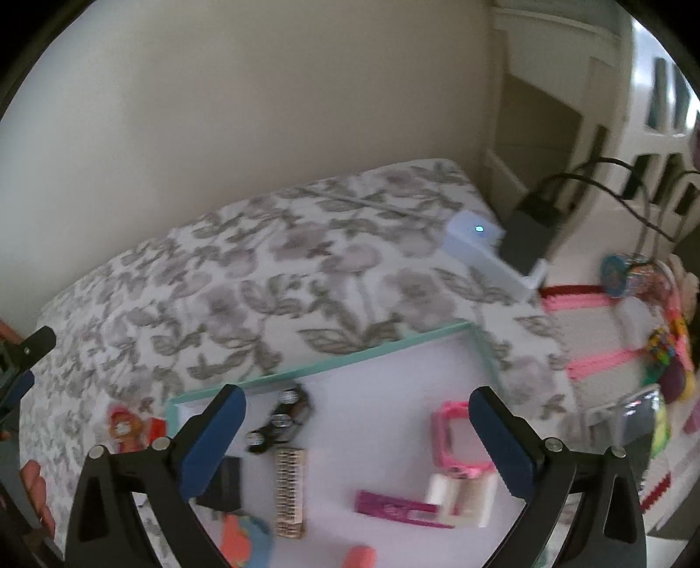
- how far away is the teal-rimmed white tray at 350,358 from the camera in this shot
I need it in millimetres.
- Approx. 211 mm
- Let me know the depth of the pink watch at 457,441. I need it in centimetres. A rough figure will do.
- Approx. 19 cm
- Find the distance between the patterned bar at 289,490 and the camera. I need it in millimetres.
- Approx. 170 mm
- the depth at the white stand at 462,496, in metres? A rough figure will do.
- Approx. 0.14 m
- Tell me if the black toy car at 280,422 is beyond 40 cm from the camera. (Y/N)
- N
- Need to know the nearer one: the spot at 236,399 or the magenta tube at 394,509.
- The spot at 236,399
